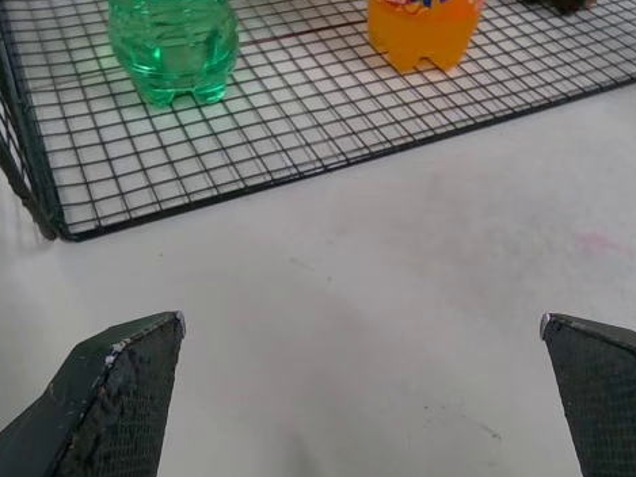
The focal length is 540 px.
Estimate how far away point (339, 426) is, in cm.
16.7
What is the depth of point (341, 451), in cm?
16.2
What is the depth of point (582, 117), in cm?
27.6
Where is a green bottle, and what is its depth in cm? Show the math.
Position in the image: (174, 37)
Endpoints: (109, 35), (236, 27)
Size in pixels = sqrt((236 - 109)^2 + (35 - 27)^2) = 127 px
Physical size: about 5.9 cm
Distance from the camera = focal length * physical size / size in pixels = 540 * 5.9 / 127 = 25.1 cm
